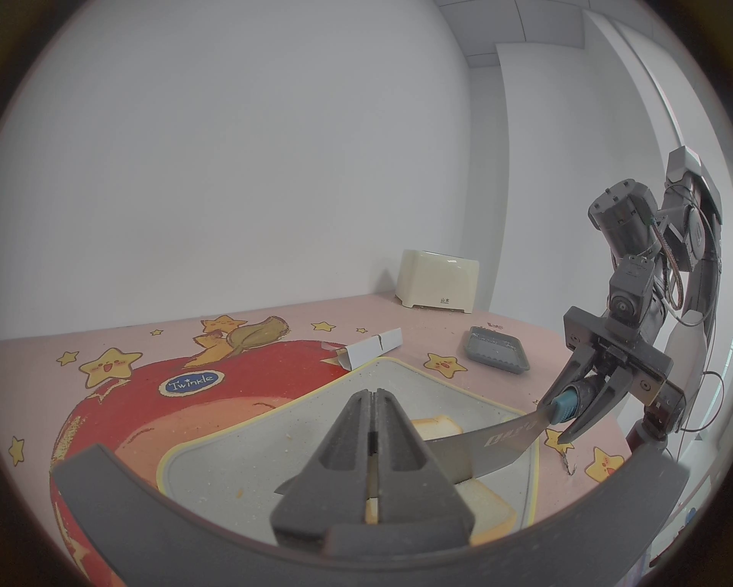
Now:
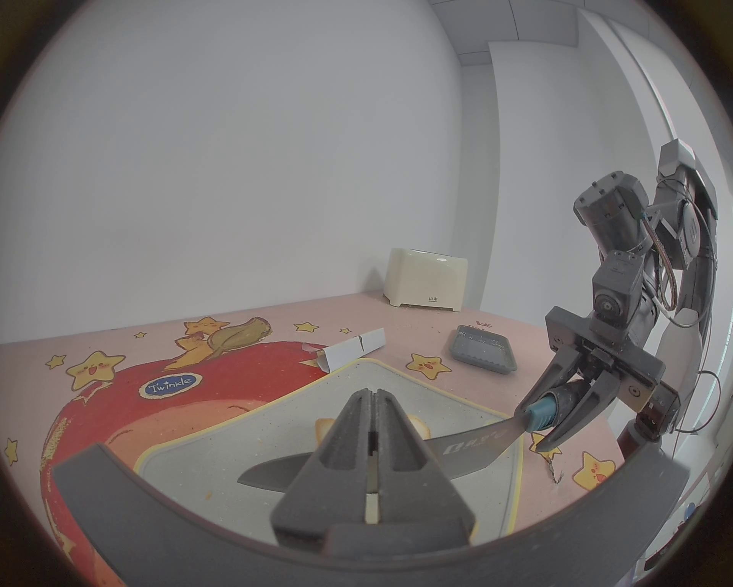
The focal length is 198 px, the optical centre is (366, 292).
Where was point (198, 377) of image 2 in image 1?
[220, 375]
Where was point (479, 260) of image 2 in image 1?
[489, 262]
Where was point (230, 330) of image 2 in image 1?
[248, 328]
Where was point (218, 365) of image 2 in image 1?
[240, 362]
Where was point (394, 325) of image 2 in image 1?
[408, 325]
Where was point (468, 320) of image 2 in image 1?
[480, 322]
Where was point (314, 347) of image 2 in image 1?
[333, 346]
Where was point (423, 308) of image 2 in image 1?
[435, 310]
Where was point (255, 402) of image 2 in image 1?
[280, 399]
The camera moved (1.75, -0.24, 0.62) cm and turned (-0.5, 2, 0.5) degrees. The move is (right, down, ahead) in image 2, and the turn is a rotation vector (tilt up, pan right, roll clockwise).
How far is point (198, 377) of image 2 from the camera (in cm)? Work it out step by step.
Same point in image 1: (220, 375)
Lens distortion: too large to triangulate
Estimated depth ≈ 15.6 cm
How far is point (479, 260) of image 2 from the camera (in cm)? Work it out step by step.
Same point in image 1: (489, 262)
Lens distortion: too large to triangulate
Estimated depth ≈ 112.0 cm
